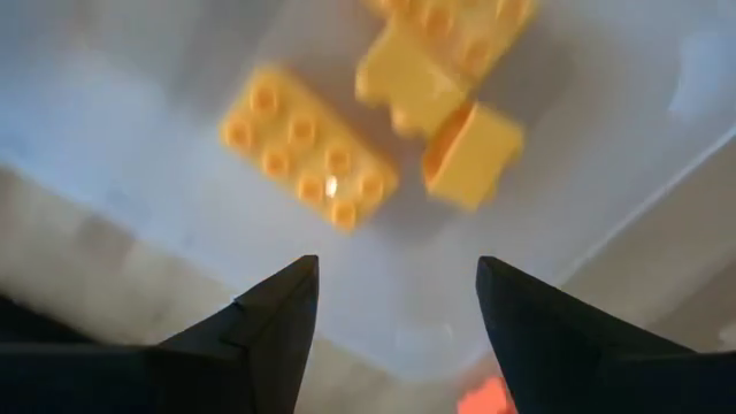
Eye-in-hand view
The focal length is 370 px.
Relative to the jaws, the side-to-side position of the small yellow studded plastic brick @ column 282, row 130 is 42 mm left.
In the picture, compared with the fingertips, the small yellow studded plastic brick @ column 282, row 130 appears higher.
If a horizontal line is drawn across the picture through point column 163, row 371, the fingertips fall above it.
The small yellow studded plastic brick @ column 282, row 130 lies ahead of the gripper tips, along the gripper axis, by 38 mm.
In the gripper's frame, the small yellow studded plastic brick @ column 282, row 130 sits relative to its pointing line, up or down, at 37 mm up.
